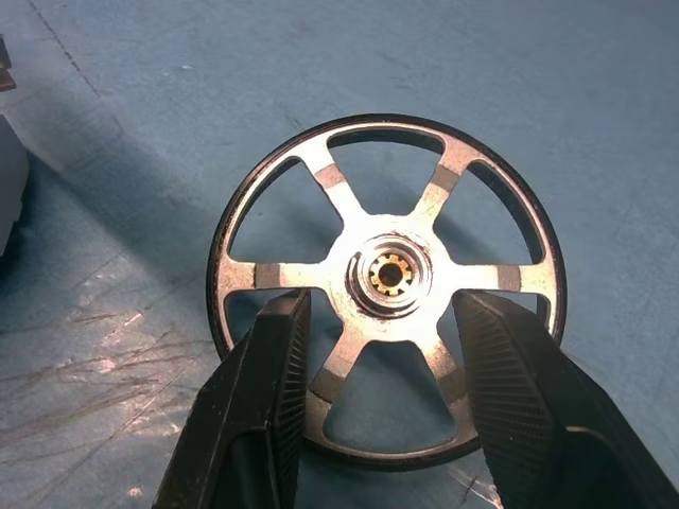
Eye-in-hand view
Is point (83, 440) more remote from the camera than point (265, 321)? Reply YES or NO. YES
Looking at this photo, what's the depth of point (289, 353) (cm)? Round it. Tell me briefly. Approximately 7 centimeters.
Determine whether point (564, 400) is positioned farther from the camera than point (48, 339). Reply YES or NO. NO
